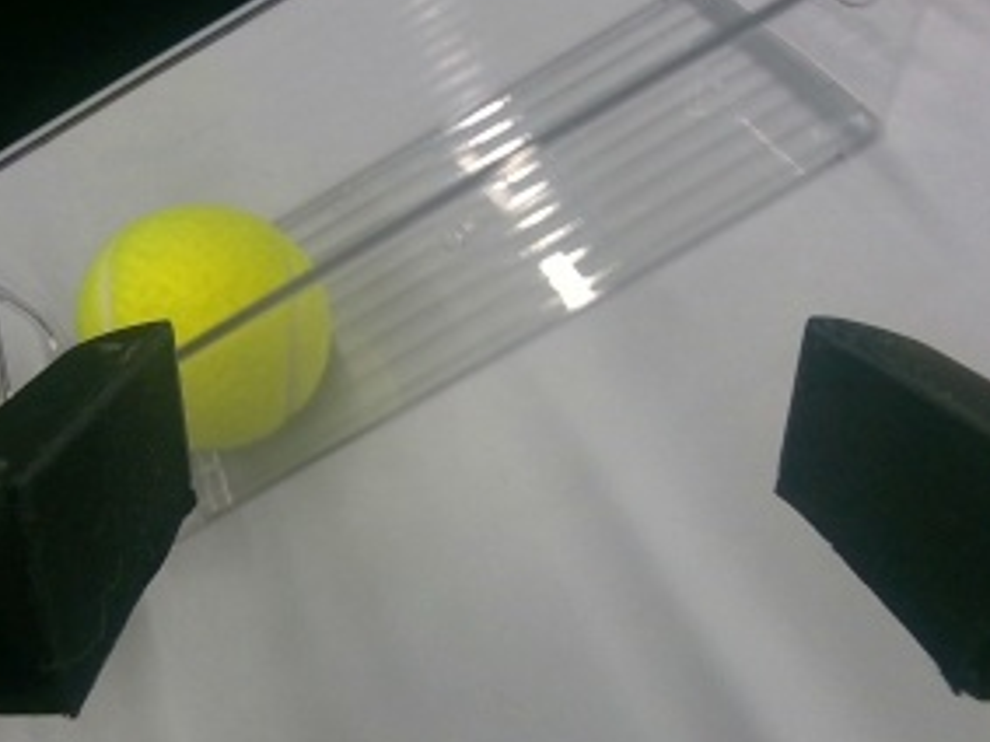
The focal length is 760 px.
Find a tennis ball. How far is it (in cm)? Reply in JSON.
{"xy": [194, 264], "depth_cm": 18.7}
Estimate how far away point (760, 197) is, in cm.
22.7
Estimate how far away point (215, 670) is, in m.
0.210
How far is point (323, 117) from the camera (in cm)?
29.5
